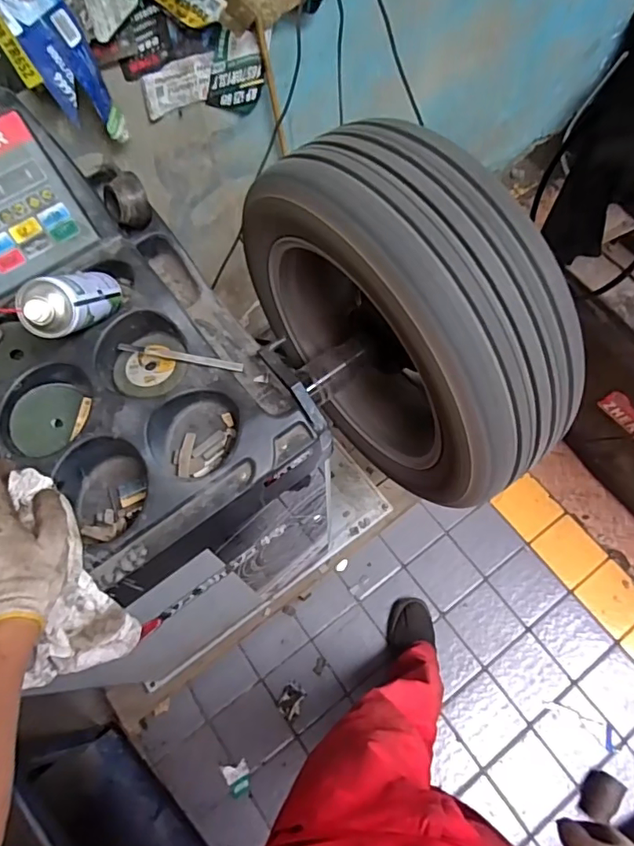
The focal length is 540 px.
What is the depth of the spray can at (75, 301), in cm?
64.1
